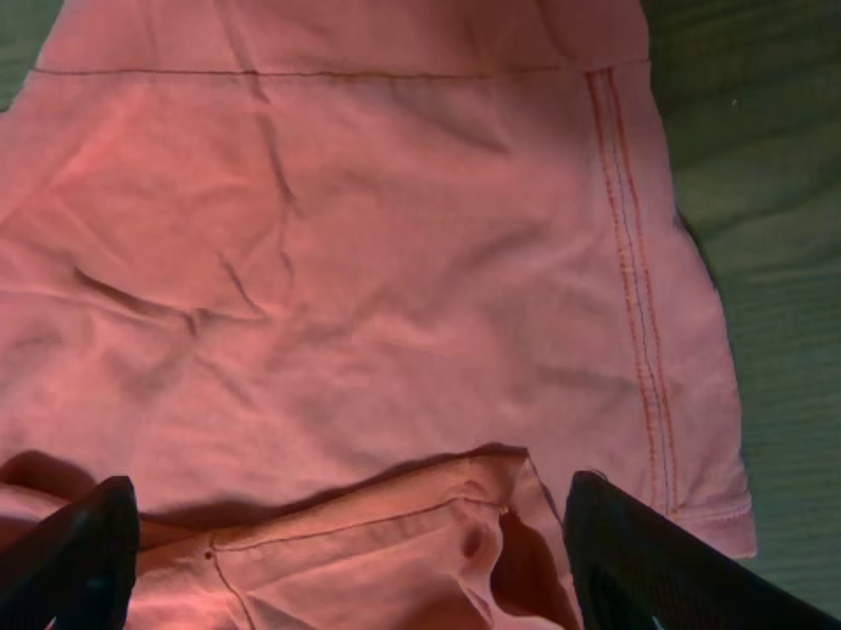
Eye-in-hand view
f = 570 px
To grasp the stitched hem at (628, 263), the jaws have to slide right.
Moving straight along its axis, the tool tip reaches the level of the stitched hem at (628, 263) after 0.117 meters.
